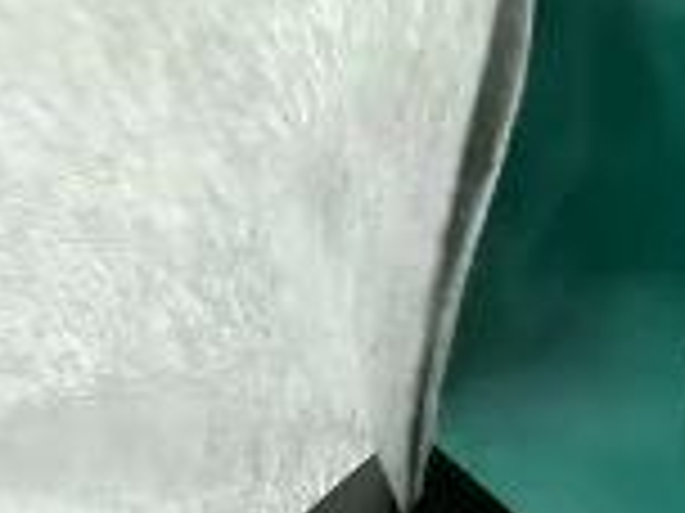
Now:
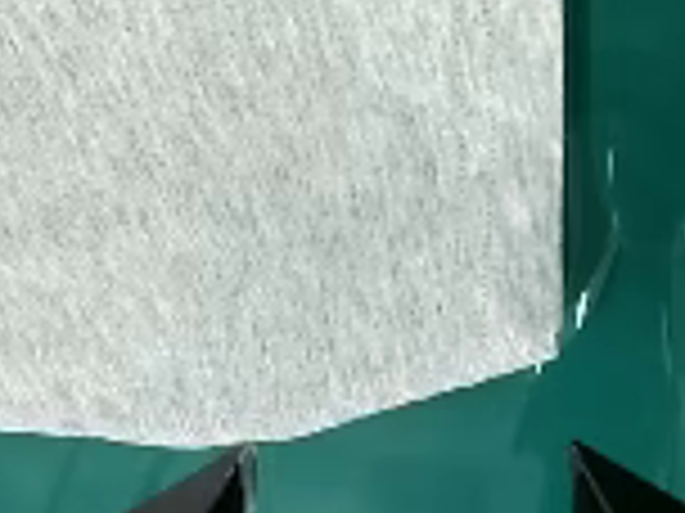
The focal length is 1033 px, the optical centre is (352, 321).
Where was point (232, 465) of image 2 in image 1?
on the gripper
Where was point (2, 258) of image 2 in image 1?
out of view
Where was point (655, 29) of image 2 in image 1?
out of view
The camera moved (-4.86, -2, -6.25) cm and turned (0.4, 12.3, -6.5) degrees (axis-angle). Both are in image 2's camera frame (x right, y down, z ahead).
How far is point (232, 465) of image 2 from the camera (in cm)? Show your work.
Same point in image 1: it moves with the camera, so can't triangulate
Depth ≈ 15.7 cm
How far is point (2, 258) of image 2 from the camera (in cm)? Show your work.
Same point in image 1: out of view, so can't triangulate
Depth ≈ 25.1 cm
